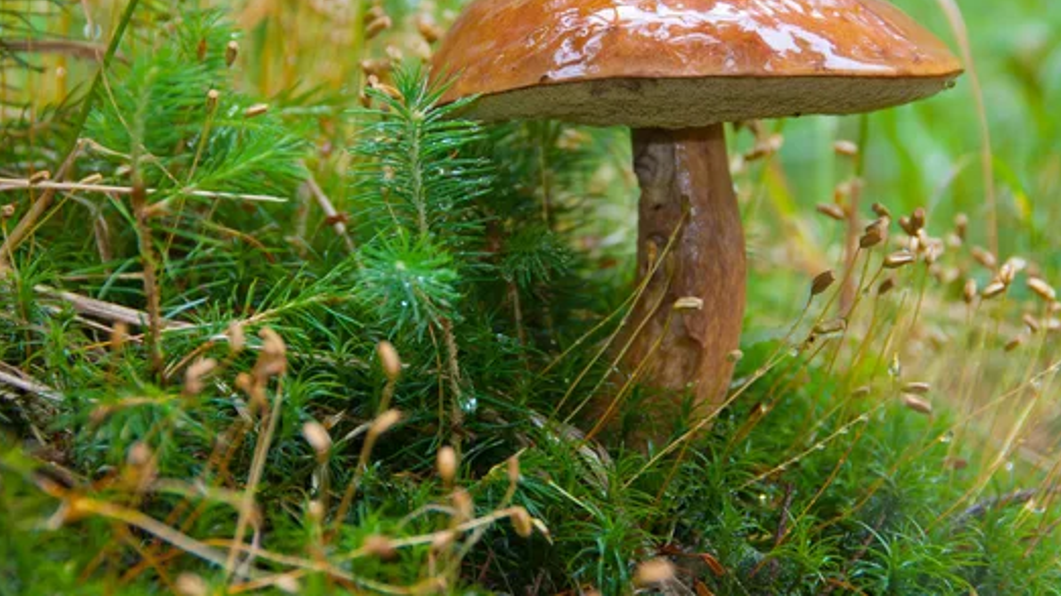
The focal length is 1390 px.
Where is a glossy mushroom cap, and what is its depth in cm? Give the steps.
Pixel: (681, 37)
Endpoints: (446, 37), (946, 49)
Size in the image = √((946 − 446)² + (49 − 37)²) = 500 px
True size ≈ 7.8 cm
Distance from the camera = focal length × true size / size in the image = 1390 × 7.8 / 500 = 21.7 cm
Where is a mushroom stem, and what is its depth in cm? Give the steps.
Pixel: (692, 267)
Endpoints: (677, 403), (685, 129)
Size in the image = √((685 − 677)² + (403 − 129)²) = 274 px
True size ≈ 5.1 cm
Distance from the camera = focal length × true size / size in the image = 1390 × 5.1 / 274 = 25.9 cm
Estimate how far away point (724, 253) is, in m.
0.26
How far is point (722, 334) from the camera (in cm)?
25.9
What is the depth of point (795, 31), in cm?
21.1
